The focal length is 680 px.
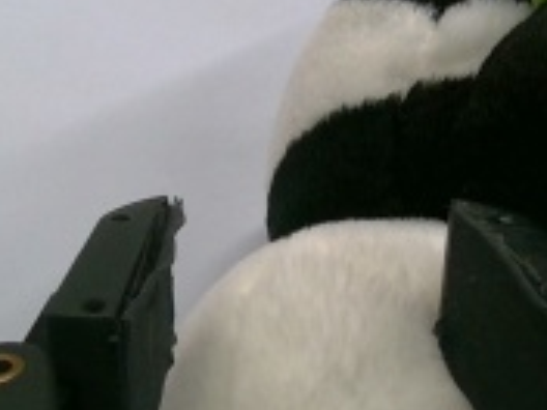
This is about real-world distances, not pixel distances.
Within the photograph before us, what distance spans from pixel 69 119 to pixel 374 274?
165mm

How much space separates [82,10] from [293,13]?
10.4cm

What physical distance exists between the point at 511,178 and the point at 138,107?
16.2 cm

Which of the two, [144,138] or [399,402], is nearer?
[399,402]

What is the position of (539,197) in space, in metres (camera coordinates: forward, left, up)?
(0.154, -0.060, 0.002)

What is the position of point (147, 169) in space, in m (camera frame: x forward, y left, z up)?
(0.252, 0.047, 0.013)

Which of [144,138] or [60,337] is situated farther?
[144,138]

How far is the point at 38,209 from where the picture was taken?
228mm

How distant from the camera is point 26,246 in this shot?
218mm

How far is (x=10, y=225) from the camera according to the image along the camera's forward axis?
0.221 m

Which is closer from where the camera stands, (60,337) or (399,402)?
(60,337)

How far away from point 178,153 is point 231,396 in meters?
0.147

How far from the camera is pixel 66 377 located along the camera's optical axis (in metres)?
0.071

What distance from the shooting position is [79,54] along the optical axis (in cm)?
27.9

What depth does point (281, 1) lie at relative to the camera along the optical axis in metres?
0.342

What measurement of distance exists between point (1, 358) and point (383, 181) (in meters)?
0.115

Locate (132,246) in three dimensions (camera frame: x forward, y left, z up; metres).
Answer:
(0.088, 0.019, -0.006)

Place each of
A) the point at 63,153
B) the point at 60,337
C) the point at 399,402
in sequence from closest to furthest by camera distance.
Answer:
the point at 60,337 → the point at 399,402 → the point at 63,153

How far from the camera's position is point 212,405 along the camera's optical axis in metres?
0.128

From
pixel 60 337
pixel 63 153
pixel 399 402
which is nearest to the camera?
pixel 60 337

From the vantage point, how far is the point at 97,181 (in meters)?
0.242

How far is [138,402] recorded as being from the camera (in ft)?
0.252

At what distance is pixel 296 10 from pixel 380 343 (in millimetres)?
251
